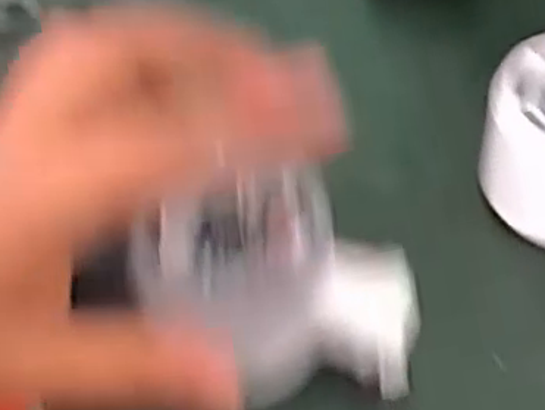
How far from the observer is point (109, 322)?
28.3cm

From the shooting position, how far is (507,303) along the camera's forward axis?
1.040 ft

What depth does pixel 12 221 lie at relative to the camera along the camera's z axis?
275 millimetres

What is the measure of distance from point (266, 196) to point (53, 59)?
0.251 ft

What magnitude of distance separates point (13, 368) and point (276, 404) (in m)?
0.076

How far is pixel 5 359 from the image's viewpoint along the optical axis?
0.893ft

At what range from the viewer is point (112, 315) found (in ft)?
0.935

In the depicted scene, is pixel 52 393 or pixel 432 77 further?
pixel 432 77

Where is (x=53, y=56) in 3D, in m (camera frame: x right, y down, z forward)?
(-0.064, -0.044, 0.300)

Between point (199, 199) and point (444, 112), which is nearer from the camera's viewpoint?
point (199, 199)

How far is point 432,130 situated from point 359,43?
0.058m

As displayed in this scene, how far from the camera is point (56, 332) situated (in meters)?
0.278

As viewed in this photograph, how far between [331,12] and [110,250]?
0.635 feet

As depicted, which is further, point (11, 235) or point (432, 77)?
point (432, 77)

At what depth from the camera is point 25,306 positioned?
0.900ft

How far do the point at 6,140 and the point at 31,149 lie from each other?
0.013m

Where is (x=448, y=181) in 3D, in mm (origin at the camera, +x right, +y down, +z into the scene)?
(87, -12, 479)

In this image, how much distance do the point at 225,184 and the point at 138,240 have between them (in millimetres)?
29

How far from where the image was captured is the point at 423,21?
17.18 inches

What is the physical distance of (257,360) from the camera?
290mm

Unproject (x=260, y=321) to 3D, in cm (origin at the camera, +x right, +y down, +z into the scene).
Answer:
(-0.3, 3.3, 28.5)
